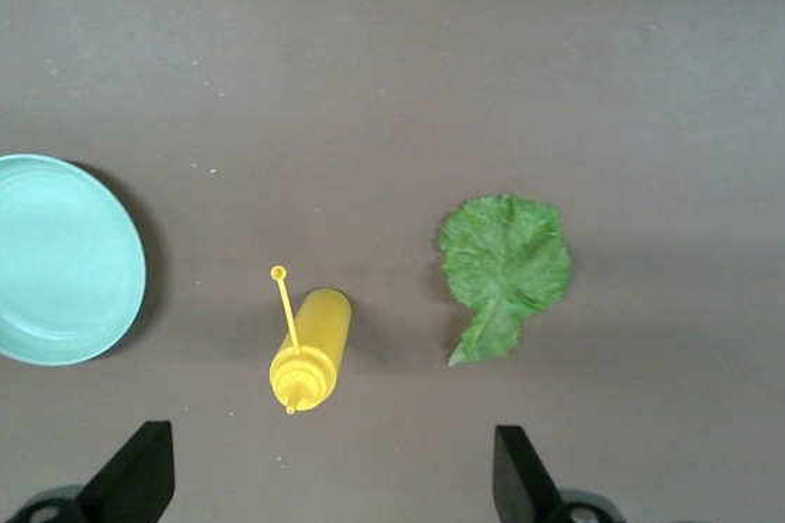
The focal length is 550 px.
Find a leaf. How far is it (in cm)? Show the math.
Location: (507, 265)
Opposite edges: (499, 196), (512, 348)
Size in the image = √((512 - 499)² + (348 - 196)²) = 153 px
True size ≈ 14.3 cm
Depth = focal length × true size / size in the image = 550 × 14.3 / 153 = 51.4 cm
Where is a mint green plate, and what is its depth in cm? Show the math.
Location: (37, 249)
Opposite edges: (38, 156), (38, 363)
Size in the image = 363 - 156 = 207 px
True size ≈ 19.7 cm
Depth = focal length × true size / size in the image = 550 × 19.7 / 207 = 52.3 cm
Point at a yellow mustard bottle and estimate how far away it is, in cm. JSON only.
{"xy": [309, 355], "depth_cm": 38.2}
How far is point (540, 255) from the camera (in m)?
0.485
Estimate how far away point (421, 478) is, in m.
0.552
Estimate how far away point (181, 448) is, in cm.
55.8
